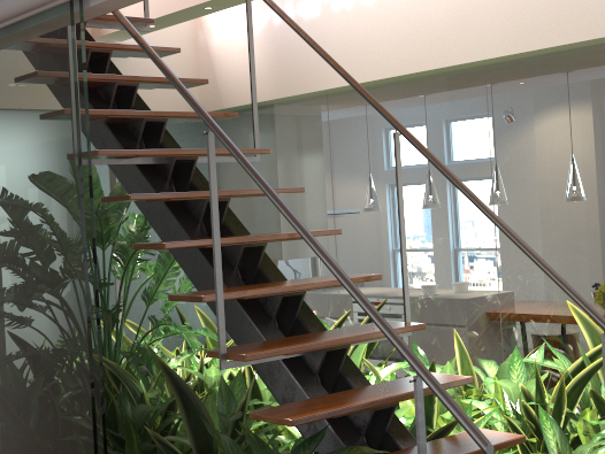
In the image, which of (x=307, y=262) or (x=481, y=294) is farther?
(x=307, y=262)

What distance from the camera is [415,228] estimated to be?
549 cm

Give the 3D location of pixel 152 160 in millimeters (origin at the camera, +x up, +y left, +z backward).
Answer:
(251, 562, -3838)

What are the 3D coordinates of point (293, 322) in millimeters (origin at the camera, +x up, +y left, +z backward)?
(-324, 29, -3491)

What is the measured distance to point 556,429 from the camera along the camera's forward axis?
3.51 m

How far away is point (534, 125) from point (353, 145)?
1276 millimetres

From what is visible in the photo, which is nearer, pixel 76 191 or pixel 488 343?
pixel 76 191

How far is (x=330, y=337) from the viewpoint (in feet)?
10.7

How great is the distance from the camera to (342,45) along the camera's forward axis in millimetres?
5636

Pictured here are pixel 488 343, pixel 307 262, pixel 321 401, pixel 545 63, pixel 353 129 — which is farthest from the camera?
pixel 307 262

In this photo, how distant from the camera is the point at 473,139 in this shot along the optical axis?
5.15 metres

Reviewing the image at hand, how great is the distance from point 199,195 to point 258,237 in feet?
0.89

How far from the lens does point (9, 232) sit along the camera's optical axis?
11.7 ft

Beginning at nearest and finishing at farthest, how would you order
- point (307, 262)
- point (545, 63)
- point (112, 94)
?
point (112, 94) < point (545, 63) < point (307, 262)

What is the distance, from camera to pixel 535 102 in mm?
4837

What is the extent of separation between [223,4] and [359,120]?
40.1 inches

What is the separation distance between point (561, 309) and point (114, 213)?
7.04 feet

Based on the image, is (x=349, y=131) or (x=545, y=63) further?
(x=349, y=131)

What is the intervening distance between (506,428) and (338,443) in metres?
1.26

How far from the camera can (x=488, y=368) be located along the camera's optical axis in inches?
190

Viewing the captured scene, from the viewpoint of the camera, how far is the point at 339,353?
3315 mm

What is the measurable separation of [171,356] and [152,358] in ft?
4.20

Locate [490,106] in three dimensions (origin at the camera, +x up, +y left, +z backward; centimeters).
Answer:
(60, -94, -505)
